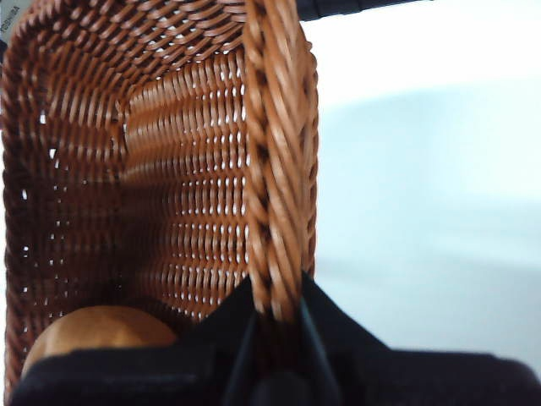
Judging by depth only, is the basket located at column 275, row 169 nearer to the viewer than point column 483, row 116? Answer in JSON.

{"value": true}

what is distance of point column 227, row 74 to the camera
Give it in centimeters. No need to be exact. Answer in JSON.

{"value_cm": 20}

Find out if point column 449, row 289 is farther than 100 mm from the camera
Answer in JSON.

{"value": true}

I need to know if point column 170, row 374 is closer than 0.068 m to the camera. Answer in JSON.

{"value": true}

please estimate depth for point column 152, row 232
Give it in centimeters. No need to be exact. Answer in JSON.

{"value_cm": 22}

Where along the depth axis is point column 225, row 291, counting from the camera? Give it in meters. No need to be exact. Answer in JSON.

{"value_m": 0.19}

